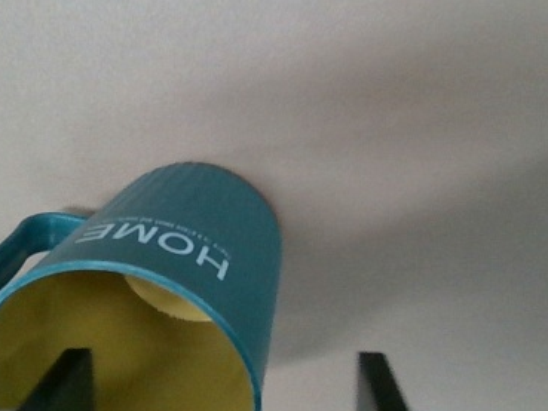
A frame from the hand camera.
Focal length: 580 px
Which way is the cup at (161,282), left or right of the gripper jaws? left
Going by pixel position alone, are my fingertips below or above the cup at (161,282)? below
